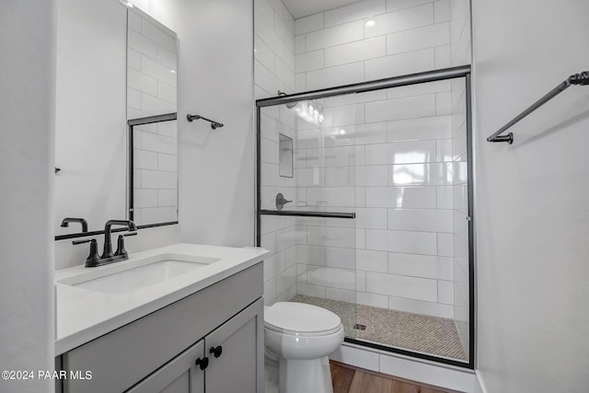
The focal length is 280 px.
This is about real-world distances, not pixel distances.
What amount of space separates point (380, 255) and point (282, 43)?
2.02 metres

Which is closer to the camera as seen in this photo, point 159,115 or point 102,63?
point 102,63

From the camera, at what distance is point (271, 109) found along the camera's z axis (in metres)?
2.00

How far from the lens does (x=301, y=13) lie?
8.41ft

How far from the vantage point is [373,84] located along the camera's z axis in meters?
1.64

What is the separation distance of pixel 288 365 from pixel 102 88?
4.80 ft

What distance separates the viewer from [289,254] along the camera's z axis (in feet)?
6.45

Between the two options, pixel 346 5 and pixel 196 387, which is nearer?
pixel 196 387

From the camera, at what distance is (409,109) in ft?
7.61

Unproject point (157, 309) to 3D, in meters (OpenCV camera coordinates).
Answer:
(-0.33, 0.28, 0.68)

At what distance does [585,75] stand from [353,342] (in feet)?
5.69

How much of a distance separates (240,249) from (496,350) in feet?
3.71

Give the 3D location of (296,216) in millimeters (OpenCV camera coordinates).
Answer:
(15, 135, 1874)

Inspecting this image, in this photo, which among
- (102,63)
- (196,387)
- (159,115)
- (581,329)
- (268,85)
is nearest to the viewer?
(581,329)

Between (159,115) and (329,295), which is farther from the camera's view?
(329,295)

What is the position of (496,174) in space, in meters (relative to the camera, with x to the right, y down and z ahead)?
(0.80, -0.09, 1.11)

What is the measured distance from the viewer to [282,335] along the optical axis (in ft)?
4.49

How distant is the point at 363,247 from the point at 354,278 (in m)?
0.70

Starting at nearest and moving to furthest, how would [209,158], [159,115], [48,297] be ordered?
[48,297]
[159,115]
[209,158]

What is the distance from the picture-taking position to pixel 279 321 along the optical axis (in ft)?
4.78

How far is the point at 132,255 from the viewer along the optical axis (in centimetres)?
110

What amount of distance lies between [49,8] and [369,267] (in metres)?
2.51

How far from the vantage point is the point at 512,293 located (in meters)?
0.95
